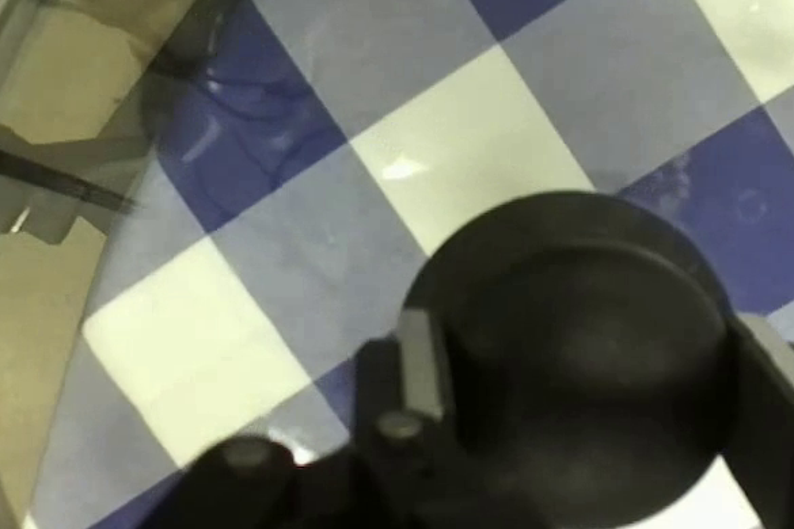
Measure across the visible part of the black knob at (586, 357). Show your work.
True size ~ 5.6 cm
Endpoints: (509, 203), (663, 511)
Apparent size = sqrt((663 - 509)**2 + (511 - 203)**2) = 344 px
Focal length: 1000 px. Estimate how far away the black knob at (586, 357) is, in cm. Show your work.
Distance = focal length * true size / apparent size = 1000 * 5.6 / 344 = 16.3 cm
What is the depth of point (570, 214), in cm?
16.4
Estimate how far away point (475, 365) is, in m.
0.154
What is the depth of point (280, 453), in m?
0.119
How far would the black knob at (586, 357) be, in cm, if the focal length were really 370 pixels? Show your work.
Distance = focal length * true size / apparent size = 370 * 5.6 / 344 = 6.0 cm
